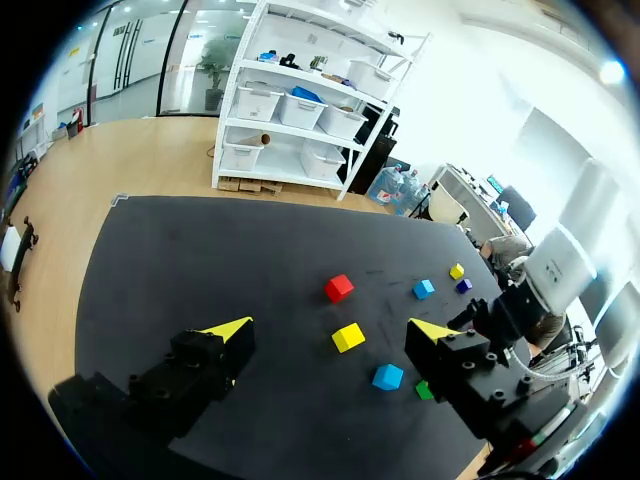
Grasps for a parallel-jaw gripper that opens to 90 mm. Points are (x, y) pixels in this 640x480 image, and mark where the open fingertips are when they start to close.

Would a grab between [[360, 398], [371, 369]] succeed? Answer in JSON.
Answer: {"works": false, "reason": "slips"}

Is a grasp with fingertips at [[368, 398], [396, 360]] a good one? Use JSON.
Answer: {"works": true}

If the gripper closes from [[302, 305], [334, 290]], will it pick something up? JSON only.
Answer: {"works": false, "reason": "finger_hits_object"}

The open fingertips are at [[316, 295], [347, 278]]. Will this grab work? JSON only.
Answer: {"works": true}

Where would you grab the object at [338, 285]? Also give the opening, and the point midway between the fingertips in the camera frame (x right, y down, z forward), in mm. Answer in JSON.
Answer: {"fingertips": [[330, 274], [343, 310]], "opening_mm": 69, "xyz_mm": [12, 77, 338]}

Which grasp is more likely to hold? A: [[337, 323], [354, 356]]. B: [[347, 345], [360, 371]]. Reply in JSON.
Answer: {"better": "A", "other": "finger_hits_object"}

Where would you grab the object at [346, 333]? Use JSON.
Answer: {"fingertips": [[333, 320], [357, 359]]}

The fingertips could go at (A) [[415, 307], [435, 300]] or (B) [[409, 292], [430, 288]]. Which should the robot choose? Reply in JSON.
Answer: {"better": "B", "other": "misses"}

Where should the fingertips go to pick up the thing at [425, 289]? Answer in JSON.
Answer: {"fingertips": [[412, 279], [430, 303]]}

